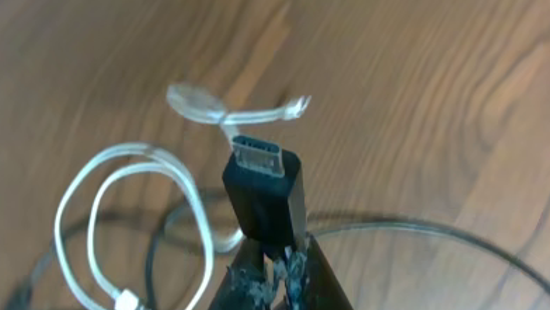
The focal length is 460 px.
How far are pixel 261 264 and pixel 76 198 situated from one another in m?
0.324

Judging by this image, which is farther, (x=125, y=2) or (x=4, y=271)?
(x=125, y=2)

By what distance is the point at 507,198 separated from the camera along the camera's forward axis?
1.098 ft

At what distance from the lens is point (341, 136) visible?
354 millimetres

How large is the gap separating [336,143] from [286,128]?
4.0cm

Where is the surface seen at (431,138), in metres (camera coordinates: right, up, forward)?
(0.119, 0.013, 0.347)

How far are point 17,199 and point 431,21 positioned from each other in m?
0.367

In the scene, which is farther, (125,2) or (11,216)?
(125,2)

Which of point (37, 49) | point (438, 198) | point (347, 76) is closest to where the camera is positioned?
point (438, 198)

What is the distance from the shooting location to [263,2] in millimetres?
380

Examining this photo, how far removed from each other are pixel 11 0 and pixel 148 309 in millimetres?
301

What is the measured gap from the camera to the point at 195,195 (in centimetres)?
35.8

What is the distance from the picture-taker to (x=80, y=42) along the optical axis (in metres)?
0.390

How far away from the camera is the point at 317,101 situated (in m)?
0.361

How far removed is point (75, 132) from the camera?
14.83 inches

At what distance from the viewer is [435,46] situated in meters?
0.358

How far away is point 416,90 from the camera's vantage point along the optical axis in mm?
354

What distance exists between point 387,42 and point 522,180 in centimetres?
14.4

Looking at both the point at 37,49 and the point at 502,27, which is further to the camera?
the point at 37,49

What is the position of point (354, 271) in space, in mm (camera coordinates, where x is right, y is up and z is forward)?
(57, -84, 337)

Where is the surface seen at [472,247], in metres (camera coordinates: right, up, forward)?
(0.141, -0.066, 0.331)

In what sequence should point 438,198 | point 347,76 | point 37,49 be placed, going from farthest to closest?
point 37,49 → point 347,76 → point 438,198

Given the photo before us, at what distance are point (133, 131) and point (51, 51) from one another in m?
0.110
